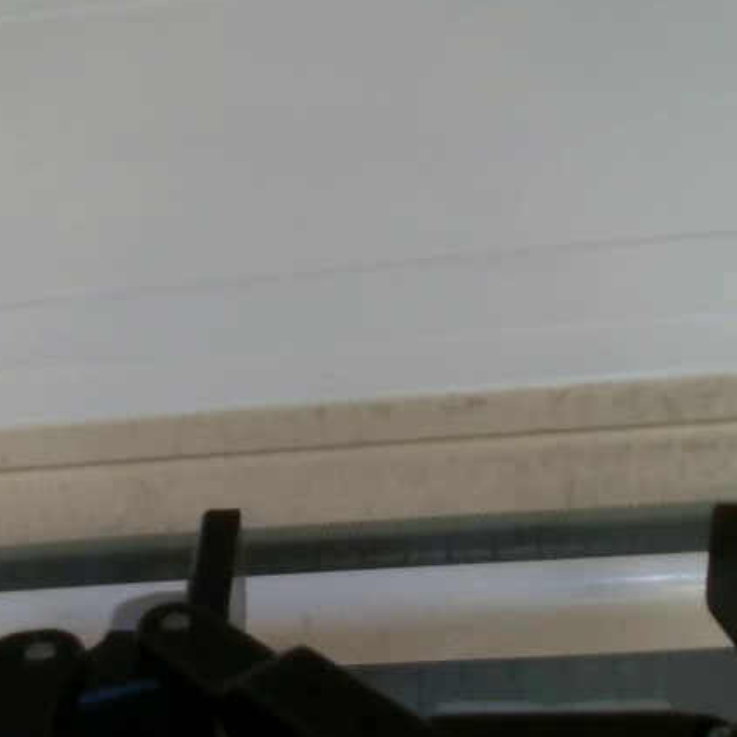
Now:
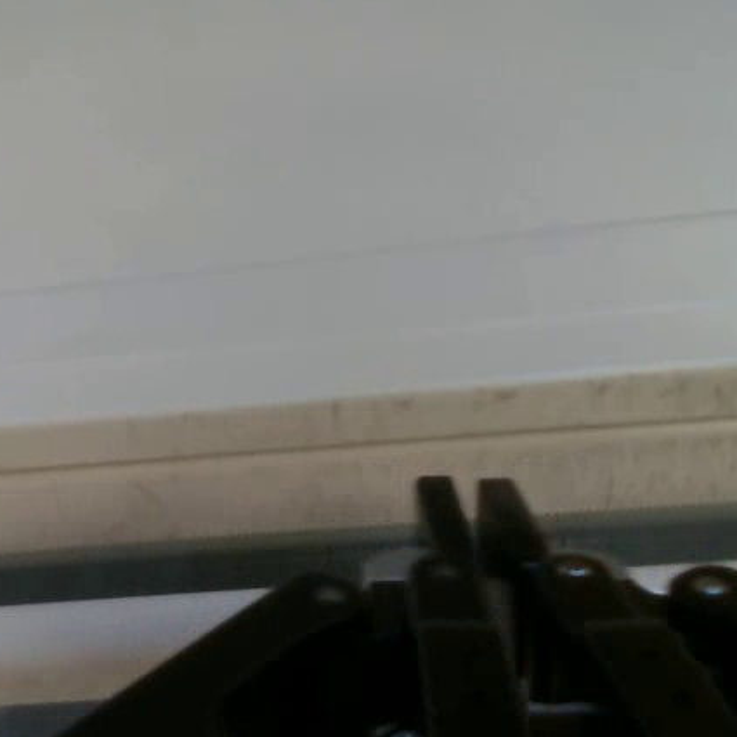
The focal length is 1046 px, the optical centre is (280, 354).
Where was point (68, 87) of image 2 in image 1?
[74, 112]
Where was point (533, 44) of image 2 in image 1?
[509, 77]
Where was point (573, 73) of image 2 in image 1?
[545, 106]
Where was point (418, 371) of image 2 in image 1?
[396, 380]
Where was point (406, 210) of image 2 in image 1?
[388, 232]
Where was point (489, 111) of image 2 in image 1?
[467, 140]
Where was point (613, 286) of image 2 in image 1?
[574, 304]
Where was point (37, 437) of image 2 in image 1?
[46, 437]
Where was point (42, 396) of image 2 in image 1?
[51, 399]
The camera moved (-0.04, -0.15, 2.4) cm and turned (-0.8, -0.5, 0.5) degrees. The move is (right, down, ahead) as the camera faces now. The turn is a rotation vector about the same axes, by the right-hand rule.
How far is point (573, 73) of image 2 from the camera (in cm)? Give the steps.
In image 1: (545, 106)
Lens distortion: small
Without the rotation = (545, 106) rotated by (0.8, 0.5, -0.5) degrees = (553, 88)
Disparity in x = 553 − 573 = -20 px
Pixels from centre = 553 − 280 = 273 px
Depth = (focal length × move right − pixels from centre × move ahead) ÷ disparity = (1046 × (-0.04) − 273 × 2.4) ÷ (-20) = (-41.84 − 655.2) ÷ (-20) = -697.04 ÷ (-20) = 34.9 cm
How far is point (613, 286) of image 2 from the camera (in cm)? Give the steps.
In image 1: (574, 304)
Lens distortion: small
Without the rotation = (574, 304) rotated by (0.8, 0.5, -0.5) degrees = (584, 287)
Disparity in x = 584 − 613 = -29 px
Pixels from centre = 584 − 280 = 304 px
Depth = (focal length × move right − pixels from centre × move ahead) ÷ disparity = (1046 × (-0.04) − 304 × 2.4) ÷ (-29) = (-41.84 − 729.6) ÷ (-29) = -771.44 ÷ (-29) = 26.6 cm
